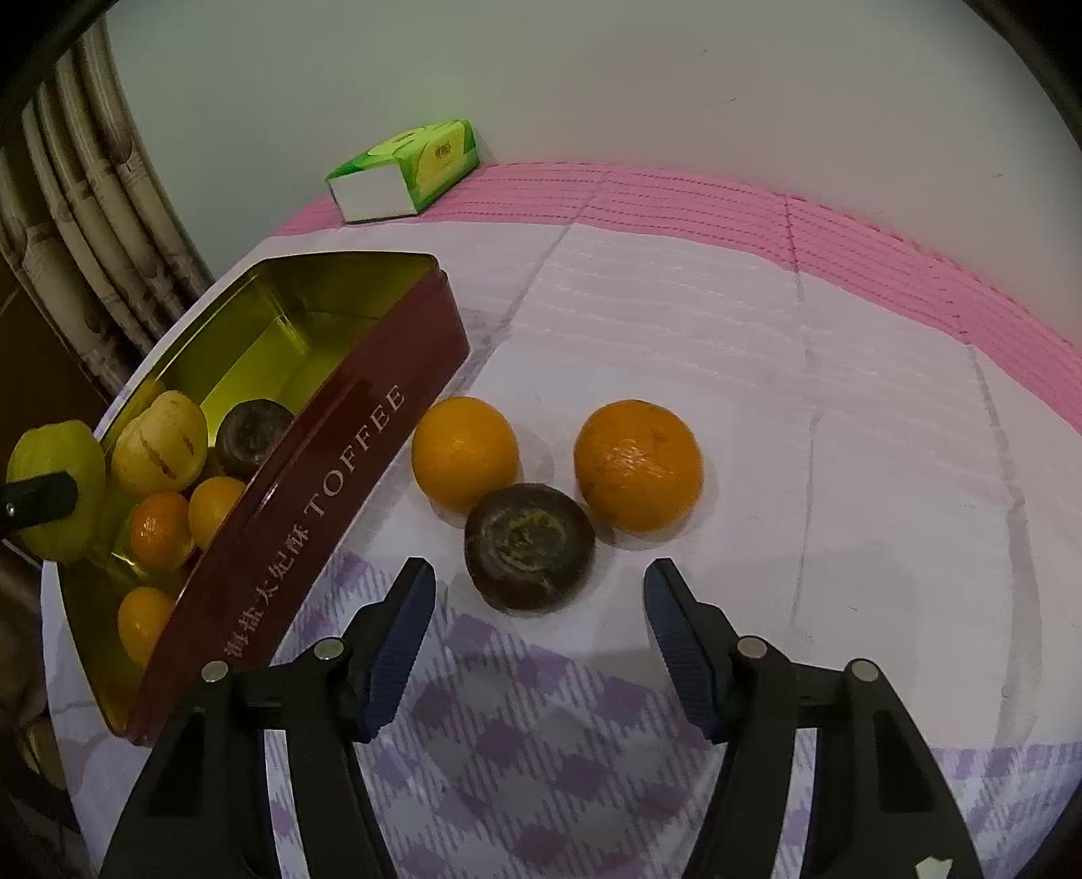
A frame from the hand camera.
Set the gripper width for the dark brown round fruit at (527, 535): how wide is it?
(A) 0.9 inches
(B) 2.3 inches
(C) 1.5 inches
(C) 1.5 inches
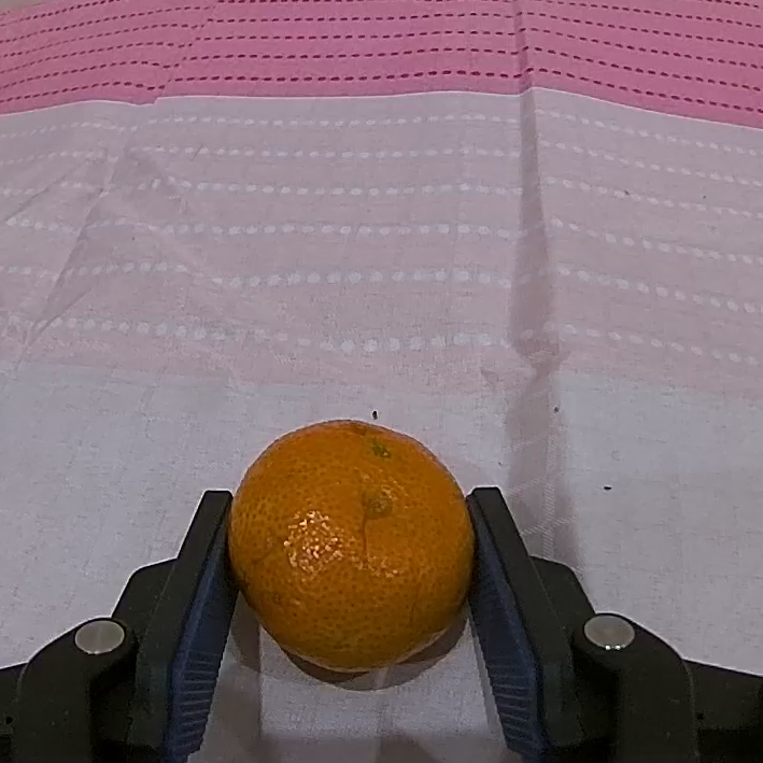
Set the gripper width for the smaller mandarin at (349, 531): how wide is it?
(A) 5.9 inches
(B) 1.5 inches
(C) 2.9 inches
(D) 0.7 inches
(B) 1.5 inches
